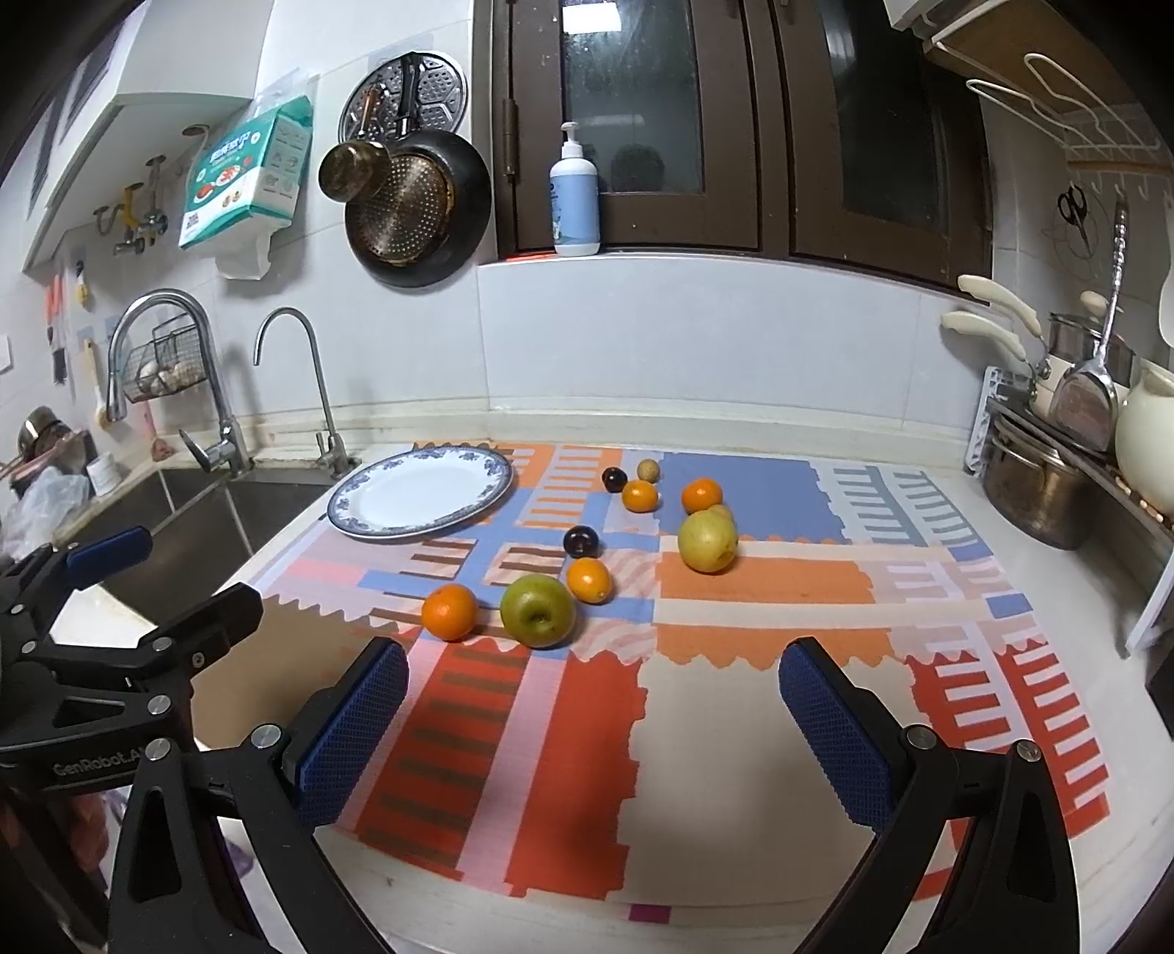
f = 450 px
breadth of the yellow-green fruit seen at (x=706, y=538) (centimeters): 4.7
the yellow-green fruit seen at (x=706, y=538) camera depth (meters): 0.343
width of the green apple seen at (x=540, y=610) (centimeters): 4.9
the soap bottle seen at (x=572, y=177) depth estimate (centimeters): 44.9
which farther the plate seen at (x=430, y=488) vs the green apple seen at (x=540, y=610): plate
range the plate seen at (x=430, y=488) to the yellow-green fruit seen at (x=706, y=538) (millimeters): 324
